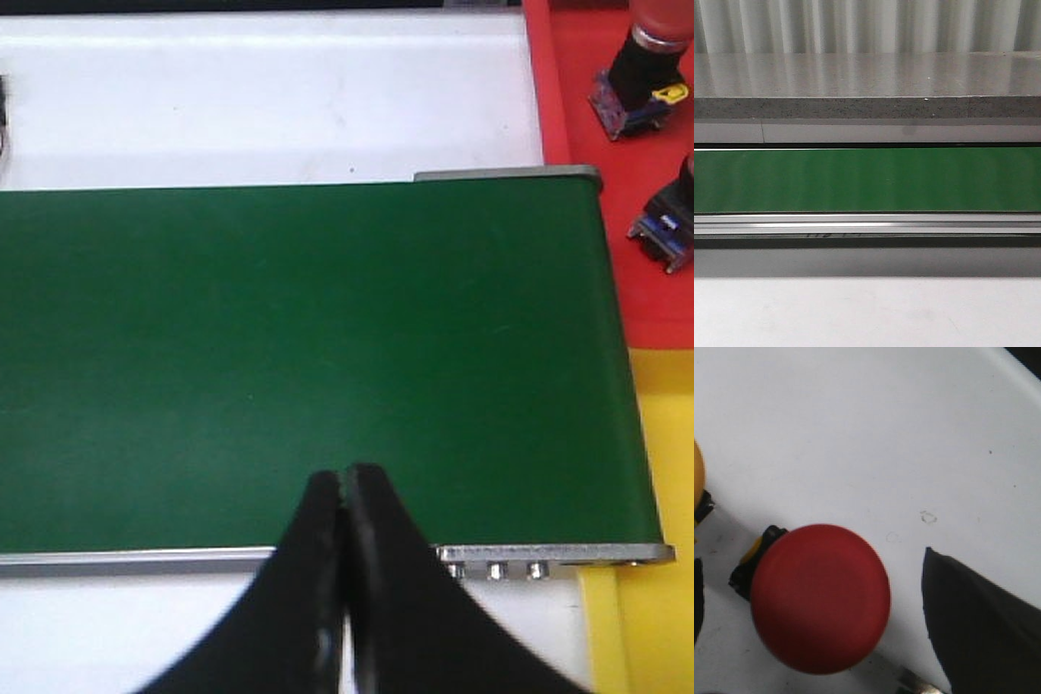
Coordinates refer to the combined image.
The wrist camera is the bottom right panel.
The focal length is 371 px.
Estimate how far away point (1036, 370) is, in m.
0.227
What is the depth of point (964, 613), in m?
0.093
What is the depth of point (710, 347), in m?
0.178
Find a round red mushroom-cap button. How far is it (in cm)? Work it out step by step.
Pixel: (819, 597)
Opposite edges: (755, 628), (878, 557)
Apparent span = √((878 - 755)² + (628 - 557)²) = 142 px
True span ≈ 3.8 cm
Depth = focal length × true span / apparent span = 371 × 3.8 / 142 = 9.9 cm
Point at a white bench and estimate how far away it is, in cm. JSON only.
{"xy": [873, 422], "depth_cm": 19.5}
